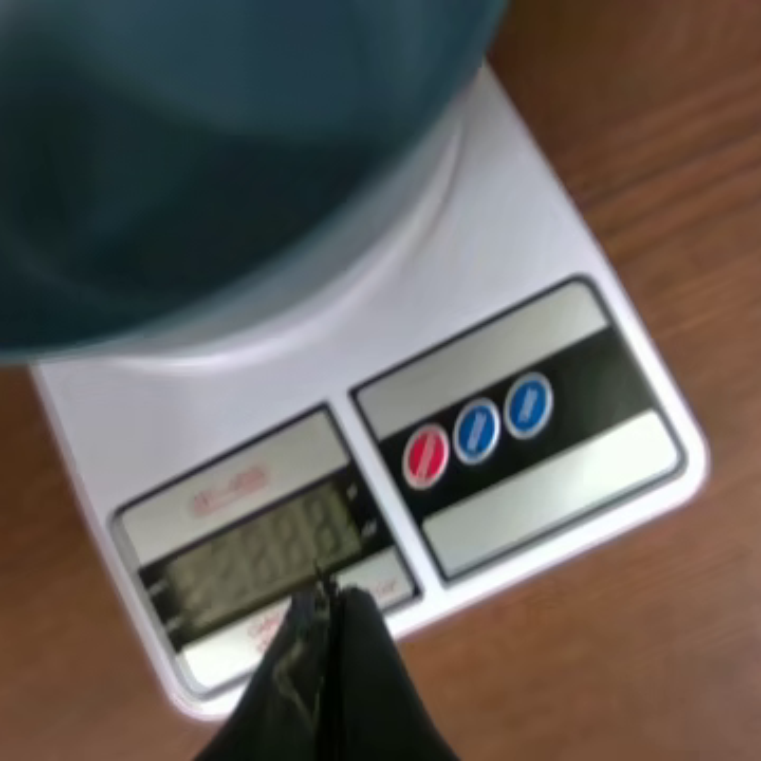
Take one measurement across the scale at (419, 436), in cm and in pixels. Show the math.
True size ≈ 15.4 cm
Opposite edges: (103, 551), (612, 271)
Apparent size = √((612 − 103)² + (551 − 271)²) = 581 px
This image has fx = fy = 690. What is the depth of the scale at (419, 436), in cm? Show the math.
Depth = focal length × true size ÷ apparent size = 690 × 15.4 ÷ 581 = 18.3 cm
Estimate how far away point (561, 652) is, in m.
0.181
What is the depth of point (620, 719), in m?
0.176
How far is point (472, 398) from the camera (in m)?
0.176
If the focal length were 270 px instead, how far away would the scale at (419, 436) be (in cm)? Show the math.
Depth = focal length × true size ÷ apparent size = 270 × 15.4 ÷ 581 = 7.2 cm
